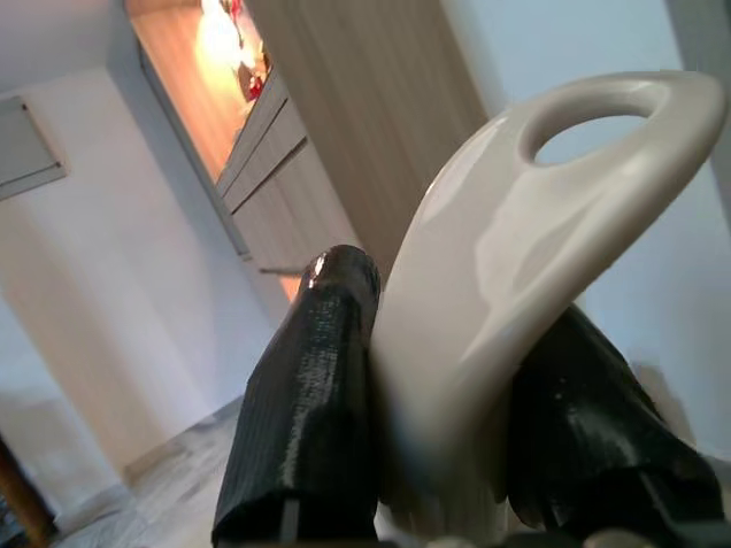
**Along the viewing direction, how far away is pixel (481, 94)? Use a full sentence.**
Pixel (481, 94) sits 106.6 cm from the camera.

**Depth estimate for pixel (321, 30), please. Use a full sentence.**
The camera's distance to pixel (321, 30) comes out to 92.3 cm.

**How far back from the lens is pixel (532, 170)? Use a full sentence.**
The distance between the lens and pixel (532, 170) is 6.2 cm.

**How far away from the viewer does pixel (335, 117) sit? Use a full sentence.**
In this image, the depth of pixel (335, 117) is roughly 94.1 cm.

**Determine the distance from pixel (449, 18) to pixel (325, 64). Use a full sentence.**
The real-world distance between pixel (449, 18) and pixel (325, 64) is approximately 31.2 cm.

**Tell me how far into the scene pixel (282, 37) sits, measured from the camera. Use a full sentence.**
The camera is separated from pixel (282, 37) by 90.1 cm.

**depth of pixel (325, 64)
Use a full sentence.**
The camera sees pixel (325, 64) at a depth of 93.0 cm.

